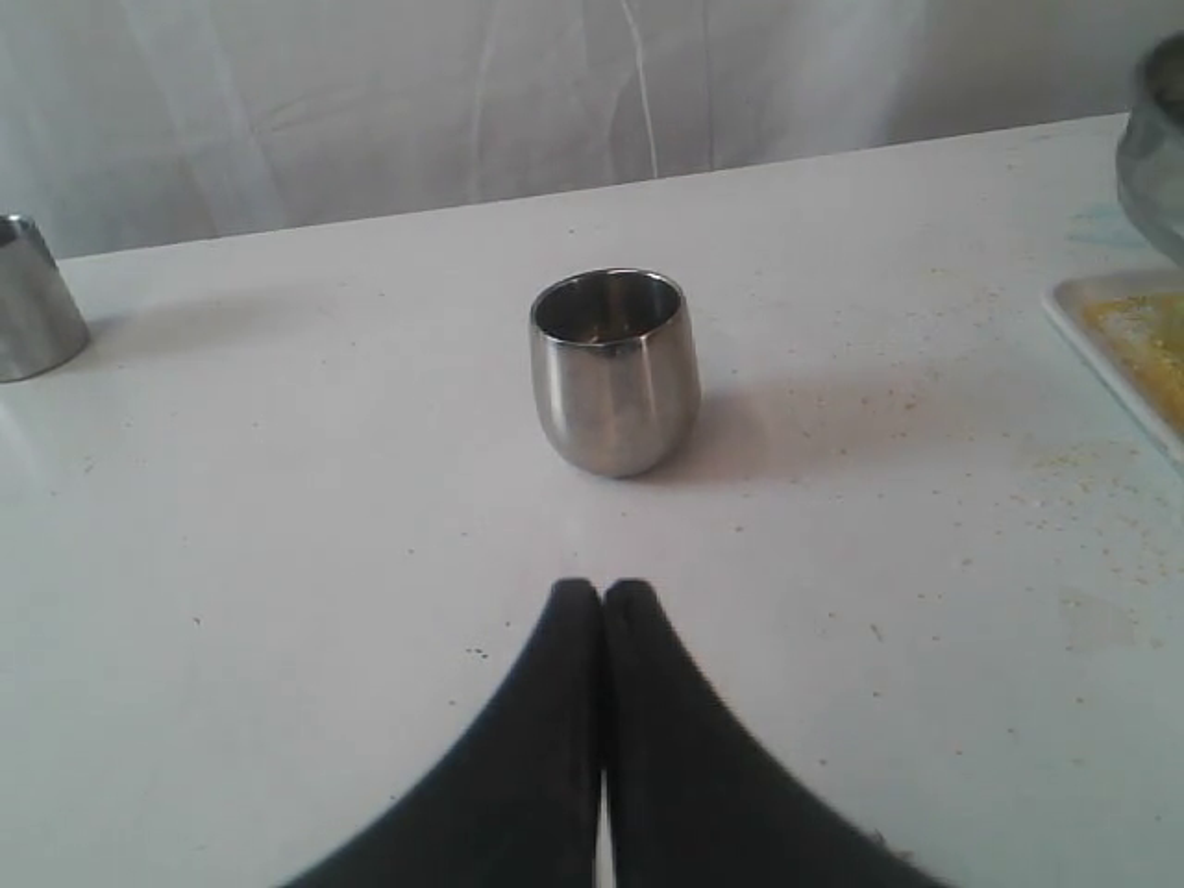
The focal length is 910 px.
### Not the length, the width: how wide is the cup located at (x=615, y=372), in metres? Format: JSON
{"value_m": 0.069}

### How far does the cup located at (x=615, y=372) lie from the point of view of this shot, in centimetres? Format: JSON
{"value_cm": 36.1}

